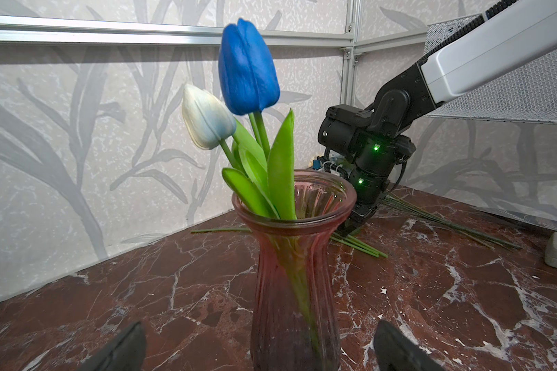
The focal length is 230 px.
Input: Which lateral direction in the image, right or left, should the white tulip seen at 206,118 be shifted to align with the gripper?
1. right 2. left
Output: 1
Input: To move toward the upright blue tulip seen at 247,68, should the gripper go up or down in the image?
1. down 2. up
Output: 2
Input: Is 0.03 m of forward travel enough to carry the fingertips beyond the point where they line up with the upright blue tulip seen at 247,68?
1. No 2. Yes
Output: 1
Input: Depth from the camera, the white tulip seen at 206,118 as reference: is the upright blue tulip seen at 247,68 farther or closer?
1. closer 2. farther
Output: 1
